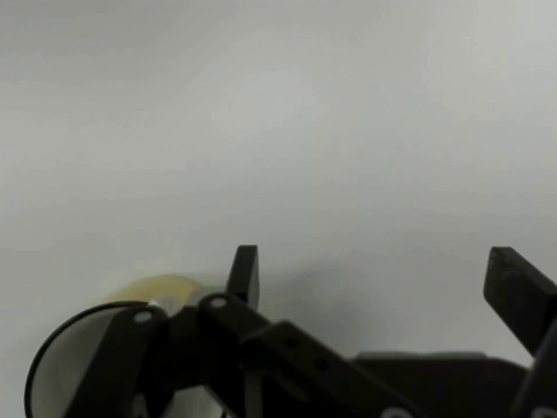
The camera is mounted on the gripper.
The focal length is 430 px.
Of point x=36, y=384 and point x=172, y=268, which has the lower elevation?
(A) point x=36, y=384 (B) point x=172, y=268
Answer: (B)
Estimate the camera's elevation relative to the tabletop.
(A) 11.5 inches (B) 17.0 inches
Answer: (A)
